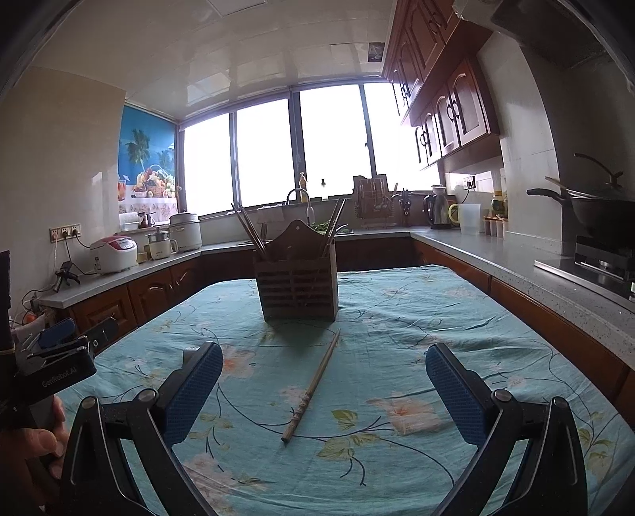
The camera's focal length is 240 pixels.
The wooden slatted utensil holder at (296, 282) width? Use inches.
The span of the wooden slatted utensil holder at (296, 282) from edge to edge is 5.5 inches.
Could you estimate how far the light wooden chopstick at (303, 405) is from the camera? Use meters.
The camera is separated from the light wooden chopstick at (303, 405) by 0.211 meters.
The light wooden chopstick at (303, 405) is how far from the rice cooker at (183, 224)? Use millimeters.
The 3D distance between the rice cooker at (183, 224) and the light wooden chopstick at (303, 405) comes to 1691 millimeters.
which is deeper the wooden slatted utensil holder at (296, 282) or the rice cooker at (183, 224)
Comparing how far the wooden slatted utensil holder at (296, 282) and the rice cooker at (183, 224) are from the camera, the farther is the rice cooker.
